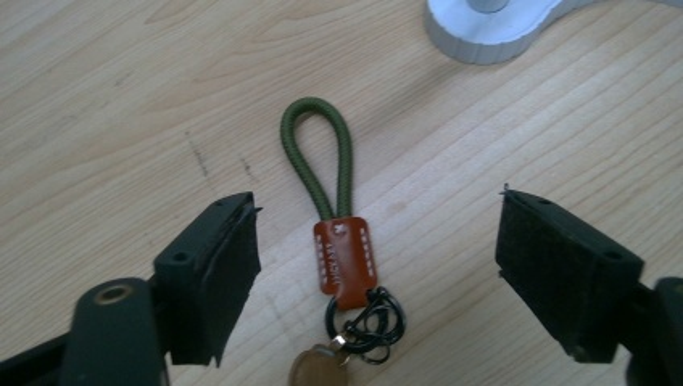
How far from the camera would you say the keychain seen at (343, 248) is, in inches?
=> 6.1 in
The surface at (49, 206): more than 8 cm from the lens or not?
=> yes
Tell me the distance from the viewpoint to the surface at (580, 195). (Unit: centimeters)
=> 15.5 cm
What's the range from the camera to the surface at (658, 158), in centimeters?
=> 15.4 cm
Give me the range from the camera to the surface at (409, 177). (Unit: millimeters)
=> 168 mm
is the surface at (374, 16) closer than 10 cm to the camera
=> no
